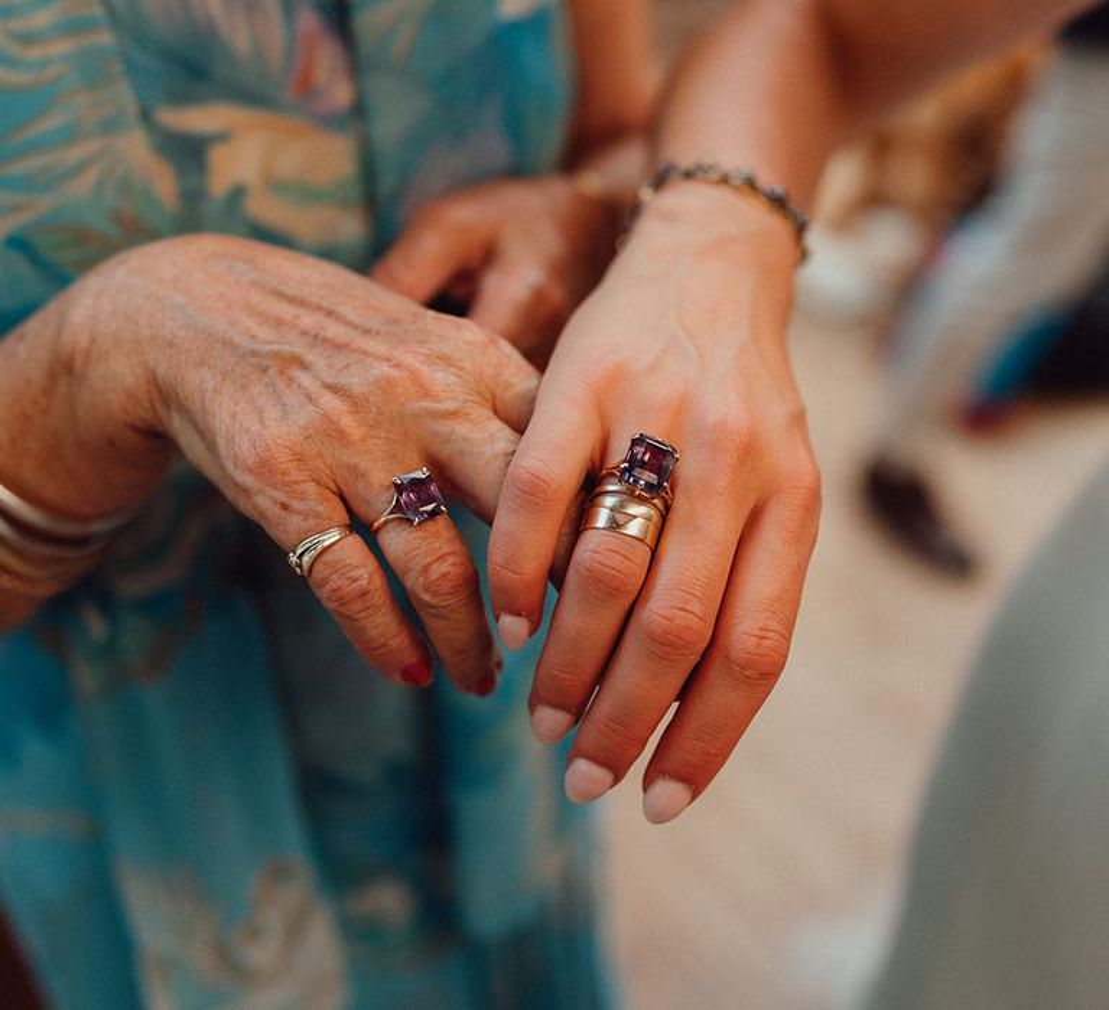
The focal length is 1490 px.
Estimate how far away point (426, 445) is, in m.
0.48
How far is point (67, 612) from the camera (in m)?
0.60
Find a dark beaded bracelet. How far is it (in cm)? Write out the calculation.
Pixel: (729, 181)
Opposite edges: (651, 176), (807, 218)
Apparent size = √((807 - 651)² + (218 - 176)²) = 162 px
True size ≈ 6.3 cm
Distance = focal length · true size / apparent size = 1490 · 6.3 / 162 = 57.9 cm
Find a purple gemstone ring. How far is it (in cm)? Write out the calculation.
Pixel: (413, 499)
Opposite edges: (370, 528), (438, 485)
Apparent size = √((438 - 370)² + (528 - 485)²) = 80 px
True size ≈ 2.5 cm
Distance = focal length · true size / apparent size = 1490 · 2.5 / 80 = 46.6 cm
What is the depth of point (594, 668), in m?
0.47
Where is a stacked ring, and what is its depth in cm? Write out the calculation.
Pixel: (634, 492)
Opposite edges: (612, 531), (663, 442)
Apparent size = √((663 - 612)² + (531 - 442)²) = 103 px
True size ≈ 3.2 cm
Distance = focal length · true size / apparent size = 1490 · 3.2 / 103 = 46.3 cm
